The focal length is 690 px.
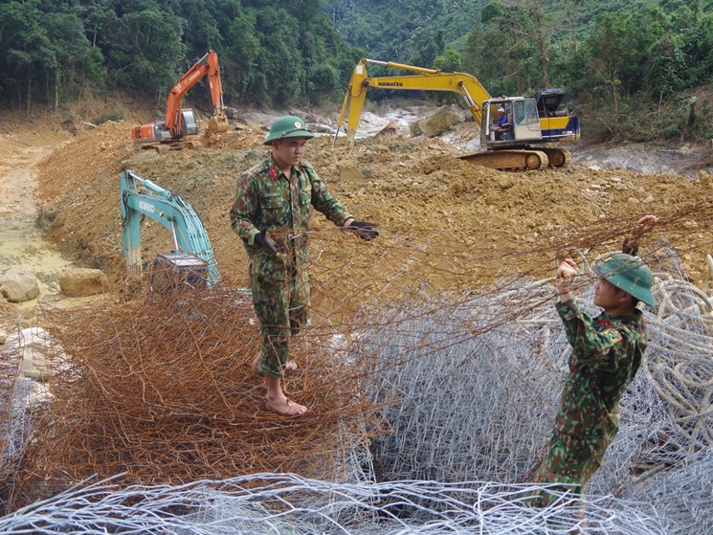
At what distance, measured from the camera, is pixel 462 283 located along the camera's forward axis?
610 cm

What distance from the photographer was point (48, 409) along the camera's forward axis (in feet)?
11.7

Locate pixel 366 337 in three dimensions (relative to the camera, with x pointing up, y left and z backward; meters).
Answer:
(-0.41, -0.05, -4.04)

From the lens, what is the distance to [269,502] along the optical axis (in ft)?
9.58

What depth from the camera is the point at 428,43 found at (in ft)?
204

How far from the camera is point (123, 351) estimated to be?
3.68 metres

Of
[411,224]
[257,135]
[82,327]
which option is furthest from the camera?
[257,135]

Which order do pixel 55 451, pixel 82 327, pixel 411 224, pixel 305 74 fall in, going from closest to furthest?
pixel 55 451 → pixel 82 327 → pixel 411 224 → pixel 305 74

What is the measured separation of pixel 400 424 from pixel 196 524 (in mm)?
1588

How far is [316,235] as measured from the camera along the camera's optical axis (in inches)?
159

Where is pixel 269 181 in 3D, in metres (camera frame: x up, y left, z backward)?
(0.44, 0.44, -3.49)

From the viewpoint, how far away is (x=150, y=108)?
4217 cm

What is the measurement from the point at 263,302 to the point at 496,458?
1403mm

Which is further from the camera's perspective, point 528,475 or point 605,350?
point 528,475

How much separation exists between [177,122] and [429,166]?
351 inches

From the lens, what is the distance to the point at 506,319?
11.9 ft

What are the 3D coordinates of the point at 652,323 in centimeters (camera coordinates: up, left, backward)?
(-33, -173, -413)

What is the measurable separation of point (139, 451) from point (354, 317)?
1.68 metres

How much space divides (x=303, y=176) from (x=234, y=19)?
48.3m

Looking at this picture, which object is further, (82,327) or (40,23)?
(40,23)

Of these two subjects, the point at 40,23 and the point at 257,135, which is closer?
the point at 257,135

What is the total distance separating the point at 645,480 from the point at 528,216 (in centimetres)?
691

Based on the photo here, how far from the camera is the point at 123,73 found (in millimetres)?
40380
